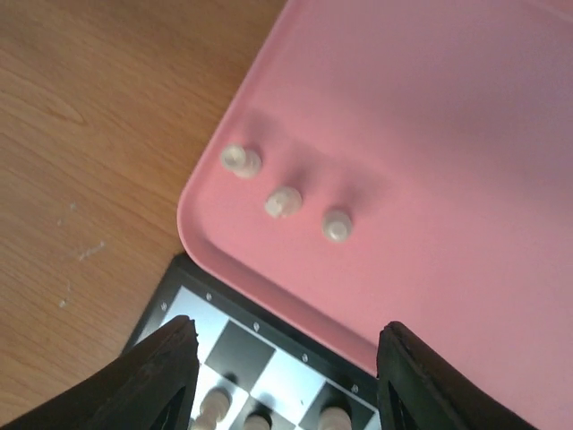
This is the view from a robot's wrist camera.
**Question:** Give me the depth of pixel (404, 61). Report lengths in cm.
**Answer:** 19.3 cm

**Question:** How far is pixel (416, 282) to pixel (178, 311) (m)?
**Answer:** 0.137 m

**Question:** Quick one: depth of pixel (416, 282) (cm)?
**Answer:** 19.7 cm

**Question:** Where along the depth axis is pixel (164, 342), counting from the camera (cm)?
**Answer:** 7.4 cm

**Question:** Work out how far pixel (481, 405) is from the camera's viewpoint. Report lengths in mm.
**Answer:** 54 mm

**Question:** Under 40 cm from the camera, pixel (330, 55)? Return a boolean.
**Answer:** true

